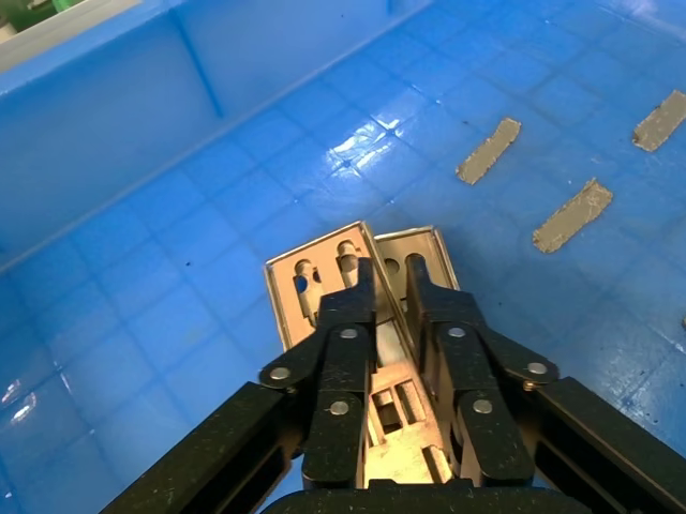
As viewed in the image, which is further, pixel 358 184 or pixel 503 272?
pixel 358 184

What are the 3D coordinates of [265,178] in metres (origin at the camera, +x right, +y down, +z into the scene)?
(-0.039, -0.040, 0.237)

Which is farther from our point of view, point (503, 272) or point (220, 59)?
point (220, 59)

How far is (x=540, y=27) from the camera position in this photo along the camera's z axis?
27.5 cm

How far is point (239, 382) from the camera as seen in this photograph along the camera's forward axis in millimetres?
185

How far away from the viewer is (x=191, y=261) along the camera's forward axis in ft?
0.71

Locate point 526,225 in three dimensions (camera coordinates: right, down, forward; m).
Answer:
(0.083, -0.014, 0.206)

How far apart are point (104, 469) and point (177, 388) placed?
37 millimetres

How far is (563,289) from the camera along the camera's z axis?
7.44 inches

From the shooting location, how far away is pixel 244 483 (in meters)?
0.09

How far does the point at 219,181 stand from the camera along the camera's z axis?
9.41 inches

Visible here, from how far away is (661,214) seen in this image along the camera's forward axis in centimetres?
20.2

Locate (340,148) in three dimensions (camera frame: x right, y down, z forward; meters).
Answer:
(-0.001, -0.056, 0.242)

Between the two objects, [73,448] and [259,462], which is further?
[73,448]

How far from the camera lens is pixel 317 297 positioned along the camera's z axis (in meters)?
0.19

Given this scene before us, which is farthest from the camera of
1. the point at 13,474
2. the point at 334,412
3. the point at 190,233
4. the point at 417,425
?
the point at 190,233

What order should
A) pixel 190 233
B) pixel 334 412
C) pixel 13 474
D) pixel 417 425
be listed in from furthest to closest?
pixel 190 233 > pixel 13 474 > pixel 417 425 > pixel 334 412

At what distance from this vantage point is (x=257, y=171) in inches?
9.43

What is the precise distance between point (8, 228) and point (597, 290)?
25.9cm

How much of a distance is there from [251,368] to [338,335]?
7.9cm

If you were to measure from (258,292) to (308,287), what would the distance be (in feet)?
0.09

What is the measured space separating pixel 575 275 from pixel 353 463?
150 mm

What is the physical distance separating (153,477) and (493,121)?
223 millimetres
